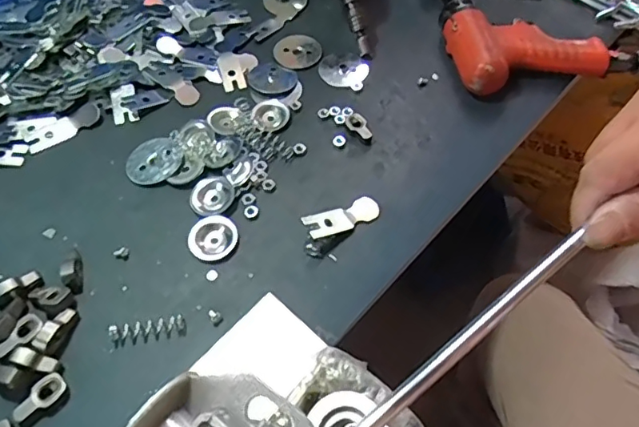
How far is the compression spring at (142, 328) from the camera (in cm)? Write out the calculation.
Endpoints: (108, 337), (186, 324)
Real size ≈ 5.2 cm
Size in pixels = √((186 - 108)² + (337 - 324)²) = 79 px
Focal length ≈ 530 px
Distance = focal length · real size / size in pixels = 530 · 5.2 / 79 = 34.9 cm
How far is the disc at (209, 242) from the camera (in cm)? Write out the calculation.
Endpoints: (187, 239), (238, 239)
Real size ≈ 3.8 cm
Size in pixels = 238 - 187 = 51 px
Distance = focal length · real size / size in pixels = 530 · 3.8 / 51 = 39.5 cm
